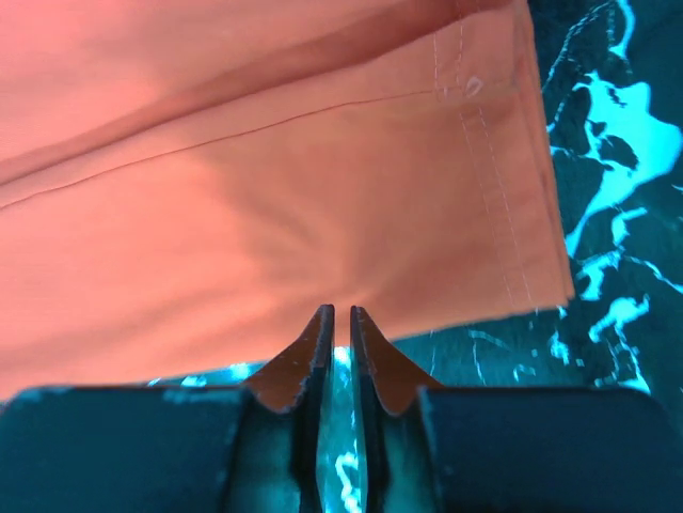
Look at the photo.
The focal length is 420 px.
What's the z-distance of the surface at <200, 235> from the camera? Report lengths in mm.
Roughly 165 millimeters
Does the surface at <270, 215> sit beyond the 200 millimeters mark from the camera?
No
am i right that the surface at <613, 88> is further from camera than the surface at <164, 246>
No
Is the gap between the camera and the surface at <599, 340> smaller than 300 millimeters?
Yes
Give me the depth of the surface at <604, 251>. Report lengths in mm.
Roughly 144 millimeters
How far is the surface at <431, 130> from me, looking through this camera? Report lengths in mm.
Roughly 137 millimeters
Could you tell me how far apart the surface at <431, 130> and the surface at <164, 246> really are? Report lengths in mm.
Roughly 113 millimeters
